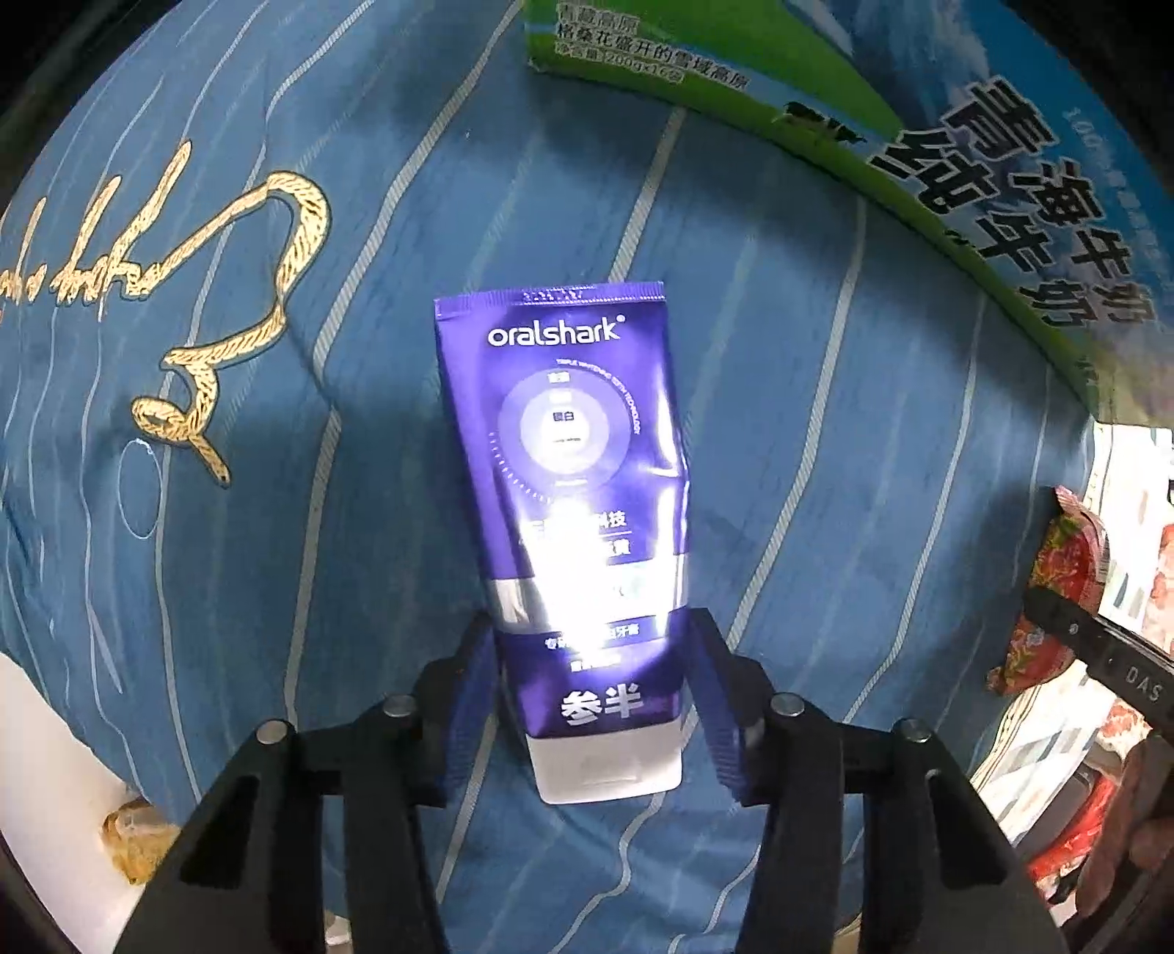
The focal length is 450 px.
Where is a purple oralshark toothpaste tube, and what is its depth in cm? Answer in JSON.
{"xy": [556, 379], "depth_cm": 8.5}
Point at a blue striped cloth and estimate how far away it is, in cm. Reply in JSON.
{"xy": [878, 435], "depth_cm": 11.9}
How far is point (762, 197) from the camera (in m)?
0.106
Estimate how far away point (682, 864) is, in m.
0.142
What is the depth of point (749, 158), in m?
0.103
